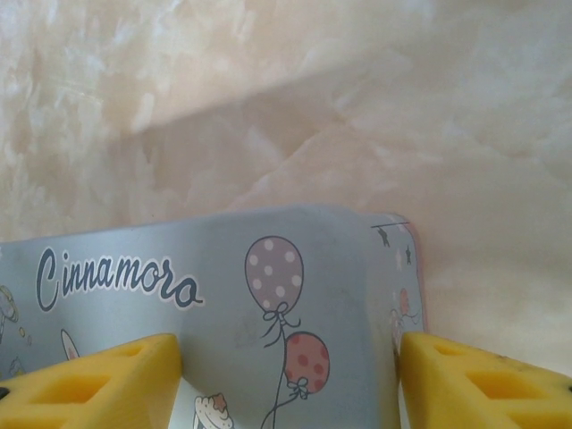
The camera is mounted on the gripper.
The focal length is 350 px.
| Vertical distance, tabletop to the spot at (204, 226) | 7 centimetres. |
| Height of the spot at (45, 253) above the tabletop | 7 centimetres. |
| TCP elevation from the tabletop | 6 centimetres. |
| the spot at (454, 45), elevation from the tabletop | 0 centimetres. |
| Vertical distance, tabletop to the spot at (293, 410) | 7 centimetres. |
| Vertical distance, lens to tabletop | 14 centimetres. |
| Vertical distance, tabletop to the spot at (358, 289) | 7 centimetres. |
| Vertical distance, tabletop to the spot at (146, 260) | 7 centimetres. |
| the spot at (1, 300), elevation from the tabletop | 7 centimetres. |
